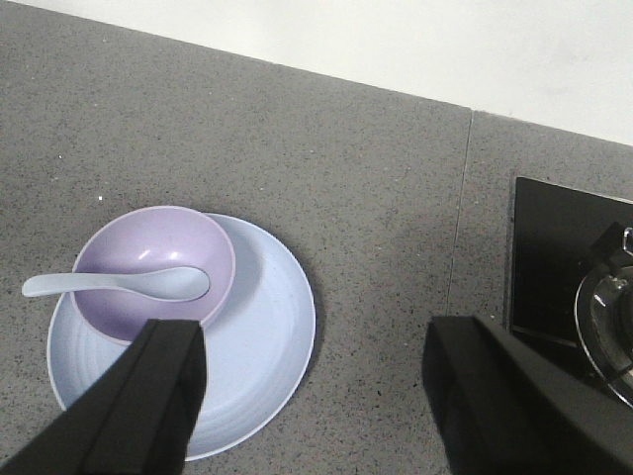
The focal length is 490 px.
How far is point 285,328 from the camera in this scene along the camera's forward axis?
440 millimetres

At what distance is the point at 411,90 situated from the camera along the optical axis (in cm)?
64.6

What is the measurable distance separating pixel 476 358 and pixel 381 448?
337 millimetres

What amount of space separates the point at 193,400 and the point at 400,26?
1.845 ft

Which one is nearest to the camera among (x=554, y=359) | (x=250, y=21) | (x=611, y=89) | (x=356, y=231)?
(x=554, y=359)

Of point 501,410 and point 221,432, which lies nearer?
point 501,410

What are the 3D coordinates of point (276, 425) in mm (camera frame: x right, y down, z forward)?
(-33, 166, 401)

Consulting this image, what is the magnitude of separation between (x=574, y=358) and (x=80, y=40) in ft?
2.307

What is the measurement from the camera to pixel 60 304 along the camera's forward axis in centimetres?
42.1

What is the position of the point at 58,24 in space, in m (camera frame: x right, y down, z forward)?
(-0.360, -0.275, 0.686)

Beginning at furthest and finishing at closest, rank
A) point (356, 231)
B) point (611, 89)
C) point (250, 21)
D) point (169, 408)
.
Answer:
point (250, 21) → point (611, 89) → point (356, 231) → point (169, 408)

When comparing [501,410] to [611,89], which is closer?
[501,410]

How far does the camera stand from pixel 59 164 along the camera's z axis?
1.779ft

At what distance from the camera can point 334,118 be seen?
61.6cm

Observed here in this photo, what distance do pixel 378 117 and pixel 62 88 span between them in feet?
1.296

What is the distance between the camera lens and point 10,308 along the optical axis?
0.444 m

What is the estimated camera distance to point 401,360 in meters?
0.439

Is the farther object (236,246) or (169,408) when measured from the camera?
(236,246)

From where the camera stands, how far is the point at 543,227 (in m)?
0.534

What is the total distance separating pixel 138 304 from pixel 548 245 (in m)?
0.414

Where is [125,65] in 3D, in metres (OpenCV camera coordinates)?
(-0.252, -0.205, 0.646)

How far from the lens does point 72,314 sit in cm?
42.5

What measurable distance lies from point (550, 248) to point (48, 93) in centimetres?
61.0
